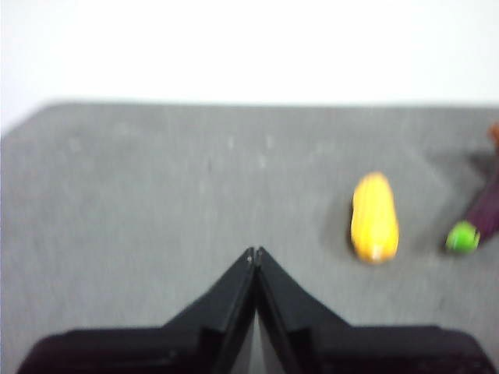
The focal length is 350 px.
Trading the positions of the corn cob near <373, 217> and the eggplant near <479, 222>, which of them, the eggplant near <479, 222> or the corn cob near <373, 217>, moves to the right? The corn cob.
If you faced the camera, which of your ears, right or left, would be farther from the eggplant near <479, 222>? Right.
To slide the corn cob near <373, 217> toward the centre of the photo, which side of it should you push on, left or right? Right.
